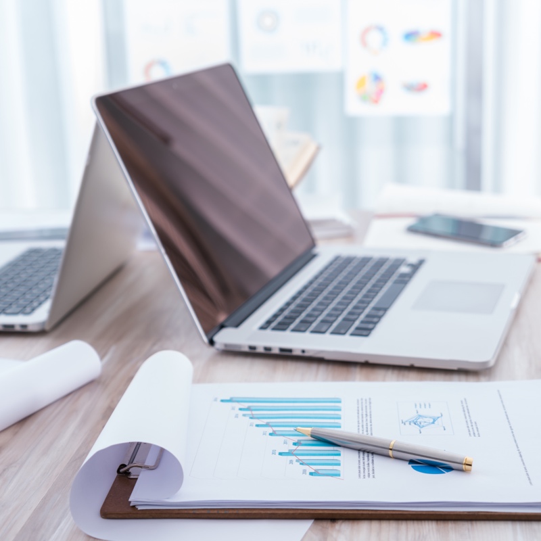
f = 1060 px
How long is the smartphone located at (466, 230) please? Round it. Reply in plain English. Measured along its longest side, the smartphone located at (466, 230) is about 5 inches.
Compare the depth of the black laptop keyboard located at (345, 297) and the smartphone located at (466, 230). Which is farther? Reply in plain English. Comparing how far the black laptop keyboard located at (345, 297) and the smartphone located at (466, 230) are from the camera, the farther is the smartphone.
What is the real-world size of the pen located at (389, 448) at its longest? Round it. Reply in plain English. Taking its longest dimension, the pen located at (389, 448) measures about 5 inches.
Please determine how far apart the smartphone located at (466, 230) and the metal binder clip located at (138, 459) are. Round it. Reply in plain English. From the smartphone located at (466, 230) to the metal binder clip located at (138, 459) it is 23 inches.
